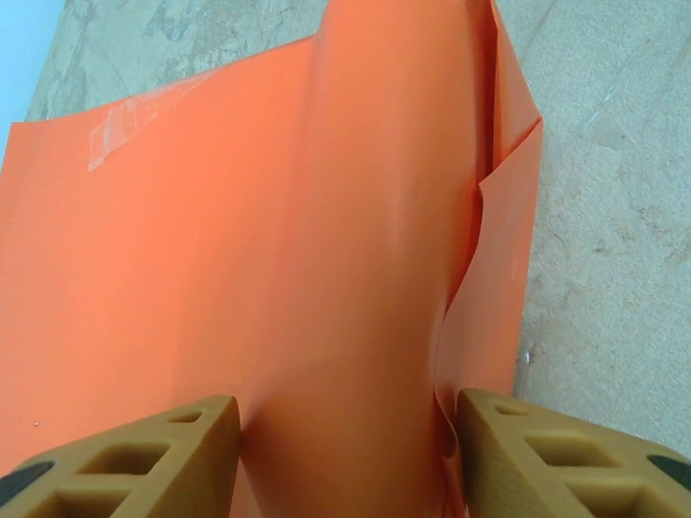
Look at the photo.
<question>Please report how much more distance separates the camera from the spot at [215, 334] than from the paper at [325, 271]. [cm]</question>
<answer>2.7 cm</answer>
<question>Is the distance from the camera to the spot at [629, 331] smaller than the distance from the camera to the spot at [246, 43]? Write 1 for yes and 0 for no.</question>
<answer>1</answer>
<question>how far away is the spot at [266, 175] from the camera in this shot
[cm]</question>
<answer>10.9 cm</answer>
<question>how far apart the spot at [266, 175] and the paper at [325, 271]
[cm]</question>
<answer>4.1 cm</answer>
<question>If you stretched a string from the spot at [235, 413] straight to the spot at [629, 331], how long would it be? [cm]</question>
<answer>10.6 cm</answer>
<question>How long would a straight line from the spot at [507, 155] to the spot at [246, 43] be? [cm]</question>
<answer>19.3 cm</answer>
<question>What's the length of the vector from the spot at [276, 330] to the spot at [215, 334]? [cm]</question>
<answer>2.8 cm</answer>
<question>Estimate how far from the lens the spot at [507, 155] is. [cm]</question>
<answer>9.7 cm</answer>
